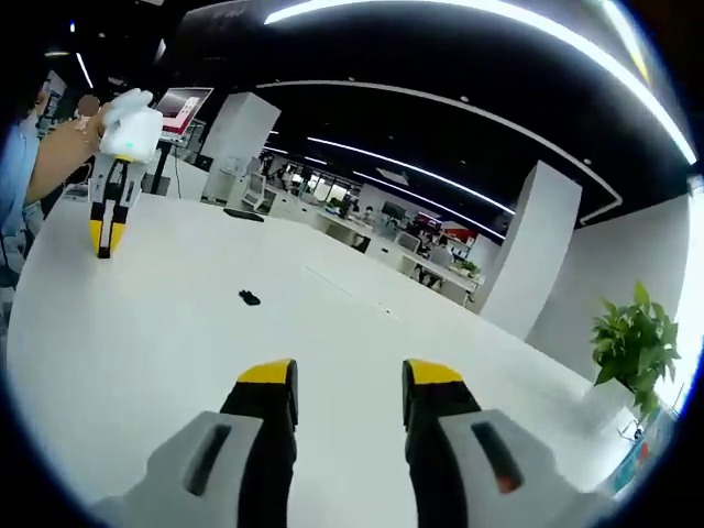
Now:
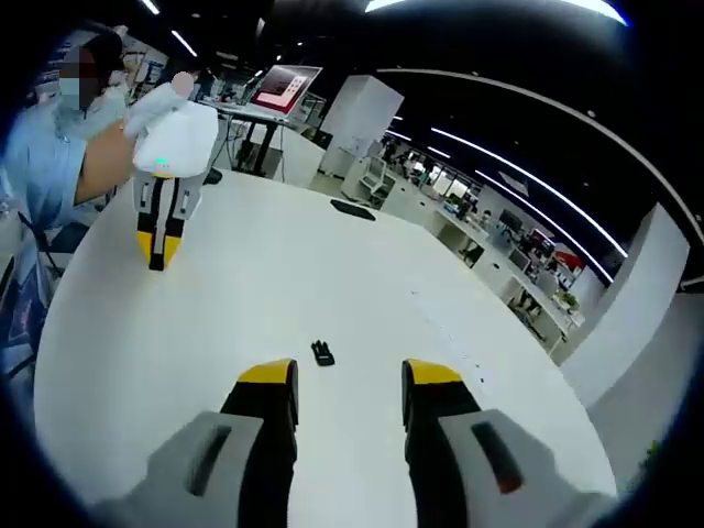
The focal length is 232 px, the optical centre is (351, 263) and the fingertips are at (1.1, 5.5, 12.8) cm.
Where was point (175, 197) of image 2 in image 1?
[122, 186]
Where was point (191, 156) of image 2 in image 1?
[149, 142]
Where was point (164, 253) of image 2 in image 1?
[110, 242]
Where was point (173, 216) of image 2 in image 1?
[120, 204]
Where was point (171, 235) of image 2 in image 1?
[117, 222]
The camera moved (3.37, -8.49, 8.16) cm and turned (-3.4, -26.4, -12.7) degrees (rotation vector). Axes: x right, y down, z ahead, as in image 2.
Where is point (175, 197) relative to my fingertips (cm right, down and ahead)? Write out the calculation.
In image 1: (122, 186)
Lens distortion: too large to triangulate
Estimated depth ≈ 18.5 cm
Right of the camera ≈ -18.5 cm
Down from the camera ≈ -6.9 cm
From the fingertips = (right, down, depth) - fingertips = (-18.5, -6.9, 18.5) - (1.1, 5.5, 12.8) = (-19.6, -12.4, 5.7) cm
Between the fingers? no
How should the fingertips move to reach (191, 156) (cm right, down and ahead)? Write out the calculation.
In image 1: (149, 142)
Lens distortion: too large to triangulate
Estimated depth ≈ 13.8 cm
Right of the camera ≈ -12.7 cm
Down from the camera ≈ -8.5 cm
From the fingertips = (right, down, depth) - fingertips = (-12.7, -8.5, 13.8) - (1.1, 5.5, 12.8) = (-13.8, -14.0, 1.0) cm
Between the fingers? no
